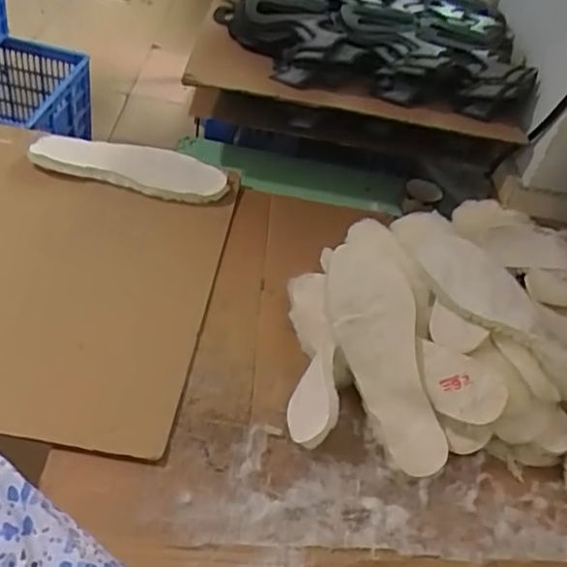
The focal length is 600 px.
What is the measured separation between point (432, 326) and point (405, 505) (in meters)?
0.195

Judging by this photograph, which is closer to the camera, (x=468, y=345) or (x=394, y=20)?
(x=468, y=345)

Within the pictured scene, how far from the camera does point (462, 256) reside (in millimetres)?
742

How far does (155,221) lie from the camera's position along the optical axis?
883mm

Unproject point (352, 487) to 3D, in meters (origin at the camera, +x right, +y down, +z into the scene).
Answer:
(0.069, 0.202, 0.595)

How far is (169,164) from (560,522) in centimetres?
66.2

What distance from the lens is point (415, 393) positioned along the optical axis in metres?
0.643

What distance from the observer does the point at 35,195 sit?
897mm

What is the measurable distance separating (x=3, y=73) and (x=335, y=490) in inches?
70.37

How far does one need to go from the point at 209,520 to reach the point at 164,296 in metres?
0.481

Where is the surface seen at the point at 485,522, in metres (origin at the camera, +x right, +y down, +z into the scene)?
(0.198, 0.235, 0.588)

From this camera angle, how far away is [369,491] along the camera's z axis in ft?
1.959

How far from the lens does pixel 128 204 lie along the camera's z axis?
0.879 meters

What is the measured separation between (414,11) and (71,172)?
0.668 metres

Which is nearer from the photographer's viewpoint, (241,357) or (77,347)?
(241,357)

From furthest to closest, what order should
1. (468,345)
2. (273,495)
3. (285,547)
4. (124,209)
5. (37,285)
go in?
(37,285)
(124,209)
(468,345)
(273,495)
(285,547)

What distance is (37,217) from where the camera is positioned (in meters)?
0.919

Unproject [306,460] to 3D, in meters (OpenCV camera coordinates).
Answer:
(0.023, 0.179, 0.606)

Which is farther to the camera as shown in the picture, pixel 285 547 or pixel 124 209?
pixel 124 209

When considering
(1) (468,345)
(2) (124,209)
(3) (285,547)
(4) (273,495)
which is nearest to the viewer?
(3) (285,547)

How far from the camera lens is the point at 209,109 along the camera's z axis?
91.3 centimetres

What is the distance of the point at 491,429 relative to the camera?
2.052ft

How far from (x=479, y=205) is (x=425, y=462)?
464 mm
